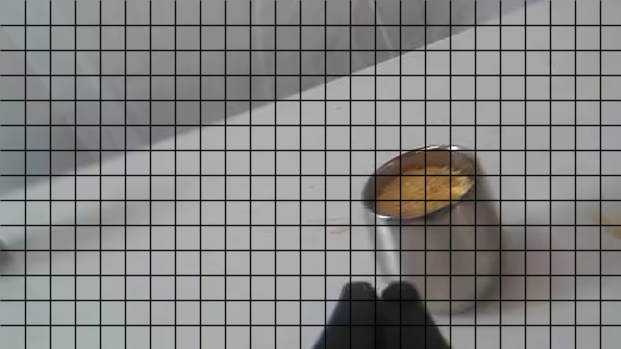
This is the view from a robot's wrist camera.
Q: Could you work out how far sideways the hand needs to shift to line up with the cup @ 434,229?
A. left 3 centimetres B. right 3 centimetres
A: B
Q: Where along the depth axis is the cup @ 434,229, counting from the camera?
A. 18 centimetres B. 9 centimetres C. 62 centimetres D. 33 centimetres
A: D
